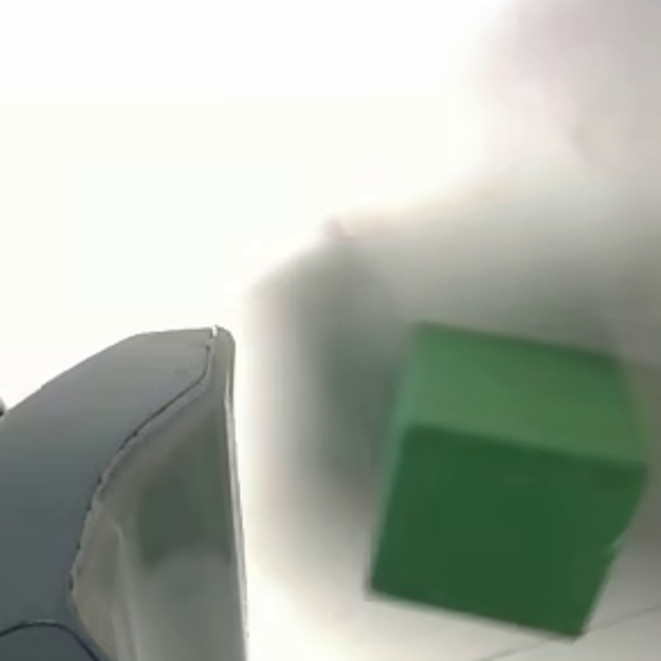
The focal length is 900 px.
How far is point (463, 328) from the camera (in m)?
0.177
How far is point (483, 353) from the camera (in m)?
0.171
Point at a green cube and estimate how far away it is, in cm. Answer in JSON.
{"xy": [515, 463], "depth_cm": 14.5}
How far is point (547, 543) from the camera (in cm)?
15.1
